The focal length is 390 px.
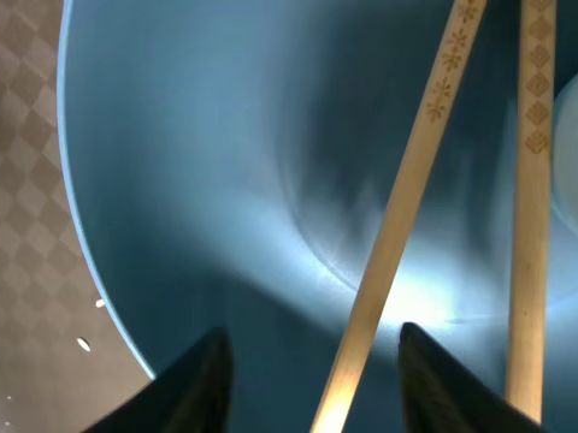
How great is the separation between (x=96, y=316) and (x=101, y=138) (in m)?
0.097

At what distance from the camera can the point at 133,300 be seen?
110 mm

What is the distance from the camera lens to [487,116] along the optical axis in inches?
4.58

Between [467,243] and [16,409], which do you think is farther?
[16,409]

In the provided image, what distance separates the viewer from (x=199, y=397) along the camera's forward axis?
0.255 feet

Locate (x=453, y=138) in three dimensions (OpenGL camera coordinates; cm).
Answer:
(5.2, 2.4, -12.0)

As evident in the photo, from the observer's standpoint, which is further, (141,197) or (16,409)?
(16,409)

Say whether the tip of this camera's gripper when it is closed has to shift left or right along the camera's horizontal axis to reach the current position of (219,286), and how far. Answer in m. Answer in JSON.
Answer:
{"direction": "left", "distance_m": 0.026}

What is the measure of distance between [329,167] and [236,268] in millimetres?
47

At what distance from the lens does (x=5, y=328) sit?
18.6cm

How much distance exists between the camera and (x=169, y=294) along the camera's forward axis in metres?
0.117

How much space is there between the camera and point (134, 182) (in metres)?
0.113

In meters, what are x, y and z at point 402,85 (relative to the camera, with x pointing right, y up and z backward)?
(0.036, 0.041, -0.121)

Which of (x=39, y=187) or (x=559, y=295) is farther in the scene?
(x=39, y=187)

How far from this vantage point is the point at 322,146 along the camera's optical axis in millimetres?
131

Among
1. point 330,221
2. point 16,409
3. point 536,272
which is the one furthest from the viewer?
point 16,409

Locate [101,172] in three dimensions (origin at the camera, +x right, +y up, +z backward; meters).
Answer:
(-0.050, 0.012, -0.106)

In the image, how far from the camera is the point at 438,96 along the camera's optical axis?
9.5 centimetres

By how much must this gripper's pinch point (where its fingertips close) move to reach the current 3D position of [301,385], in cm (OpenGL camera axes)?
(0.0, -2.0, -3.0)

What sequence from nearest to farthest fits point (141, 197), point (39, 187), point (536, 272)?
point (536, 272), point (141, 197), point (39, 187)

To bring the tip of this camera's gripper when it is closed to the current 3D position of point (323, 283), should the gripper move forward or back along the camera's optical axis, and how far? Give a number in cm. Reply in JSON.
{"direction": "forward", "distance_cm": 4.5}

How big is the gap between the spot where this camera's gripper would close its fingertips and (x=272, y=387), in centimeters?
3.3

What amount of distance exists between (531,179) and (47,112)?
169mm

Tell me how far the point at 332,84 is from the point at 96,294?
12.9 centimetres

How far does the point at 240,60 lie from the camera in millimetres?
124

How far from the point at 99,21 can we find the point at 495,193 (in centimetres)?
12.1
